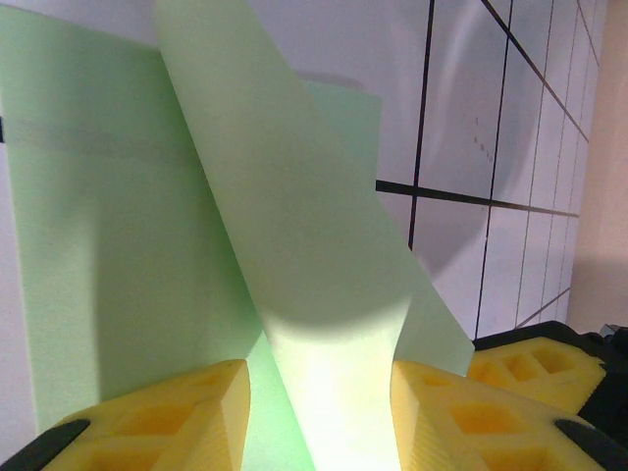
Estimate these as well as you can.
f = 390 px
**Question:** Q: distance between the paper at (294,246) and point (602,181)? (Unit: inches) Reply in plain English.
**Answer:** Approximately 25.3 in.

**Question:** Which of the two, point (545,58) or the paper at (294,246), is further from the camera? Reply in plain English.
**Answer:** That's point (545,58).

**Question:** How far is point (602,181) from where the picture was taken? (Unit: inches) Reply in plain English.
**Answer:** 21.9 in.

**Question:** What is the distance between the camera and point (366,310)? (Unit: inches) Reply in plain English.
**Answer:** I'd estimate 3.5 in.

